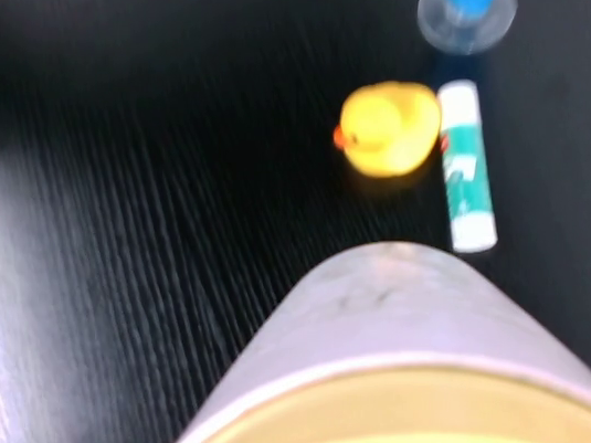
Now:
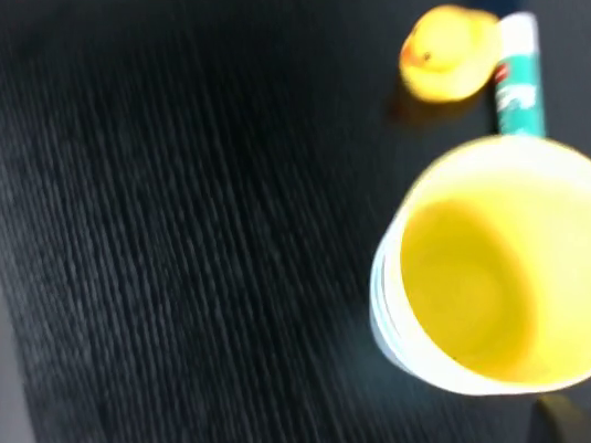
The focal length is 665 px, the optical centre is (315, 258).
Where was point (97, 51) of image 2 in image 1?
[49, 122]
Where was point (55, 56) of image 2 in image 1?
[10, 132]
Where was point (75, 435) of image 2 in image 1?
out of view
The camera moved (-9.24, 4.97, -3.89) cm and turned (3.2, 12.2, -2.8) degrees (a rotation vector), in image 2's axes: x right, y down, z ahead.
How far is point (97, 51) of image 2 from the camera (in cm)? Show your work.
Match in image 1: (49, 122)
Lens distortion: small
Without the rotation = (49, 122) rotated by (-3.2, -12.2, 2.8) degrees = (-122, 129)
Shift in x = -122 - 97 = -219 px
Pixels from centre = -122 - 315 = -437 px
Depth = (focal length × move right - pixels from centre × move ahead) / shift = (665 × (-9.24) - (-437) × (-3.89)) / (-219) = (-6144.6 - 1699.93) / (-219) = -7844.53 / (-219) = 35.8 cm
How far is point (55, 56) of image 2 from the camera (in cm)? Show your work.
Match in image 1: (10, 132)
Lens distortion: small
Without the rotation = (10, 132) rotated by (-3.2, -12.2, 2.8) degrees = (-172, 136)
Shift in x = -172 - 55 = -227 px
Pixels from centre = -172 - 315 = -487 px
Depth = (focal length × move right - pixels from centre × move ahead) / shift = (665 × (-9.24) - (-487) × (-3.89)) / (-227) = (-6144.6 - 1894.43) / (-227) = -8039.03 / (-227) = 35.4 cm
